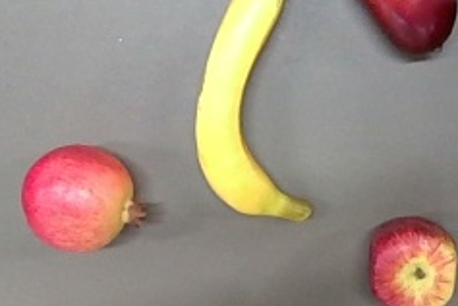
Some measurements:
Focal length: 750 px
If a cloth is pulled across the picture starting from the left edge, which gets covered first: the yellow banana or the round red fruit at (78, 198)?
the round red fruit
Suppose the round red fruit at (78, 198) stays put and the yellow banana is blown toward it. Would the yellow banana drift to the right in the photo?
no
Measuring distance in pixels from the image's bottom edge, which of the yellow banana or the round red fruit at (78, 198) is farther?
the yellow banana
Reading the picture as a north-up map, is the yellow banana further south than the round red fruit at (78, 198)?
no
